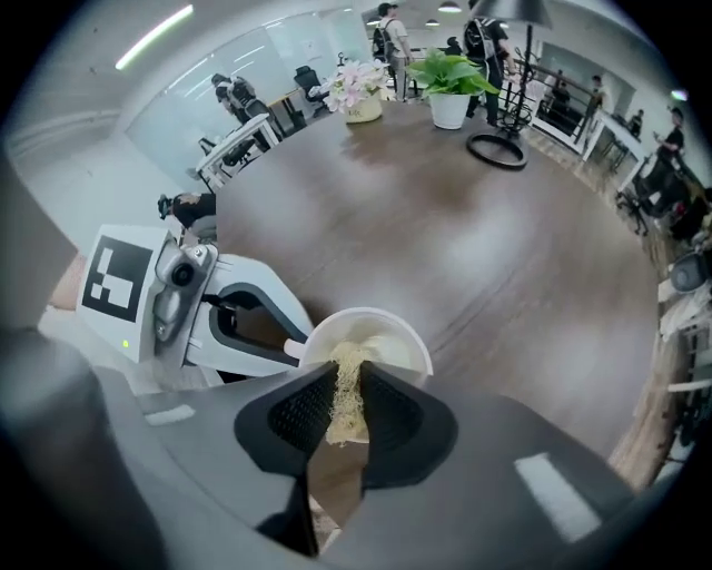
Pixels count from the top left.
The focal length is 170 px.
Which one is more in the foreground, the spot at pixel (286,161) or the spot at pixel (378,238)? the spot at pixel (378,238)
Which one is more in the foreground, the spot at pixel (503,198) or the spot at pixel (284,290)? the spot at pixel (284,290)
Which one is more in the foreground, the spot at pixel (257,149) or the spot at pixel (355,252)? the spot at pixel (355,252)
What's the 3D distance the spot at pixel (355,252) to the spot at pixel (286,161) in m? 0.420 metres
Camera-to-spot at pixel (330,403) range in m? 0.099 metres
dist the spot at pixel (257,149) to the spot at pixel (503,198) in m? 3.739 metres
